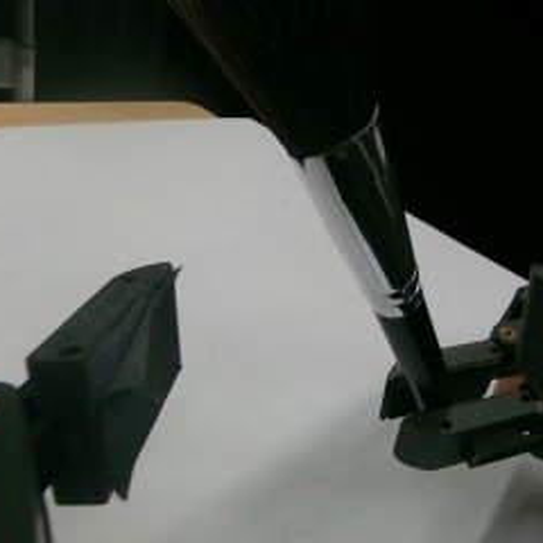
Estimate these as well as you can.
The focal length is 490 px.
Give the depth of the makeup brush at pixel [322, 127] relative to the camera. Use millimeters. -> 70 millimeters
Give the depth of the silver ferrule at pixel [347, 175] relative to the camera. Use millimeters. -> 77 millimeters
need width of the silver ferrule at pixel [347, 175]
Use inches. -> 0.5 inches
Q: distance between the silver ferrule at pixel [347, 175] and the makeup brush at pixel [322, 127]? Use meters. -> 0.010 meters
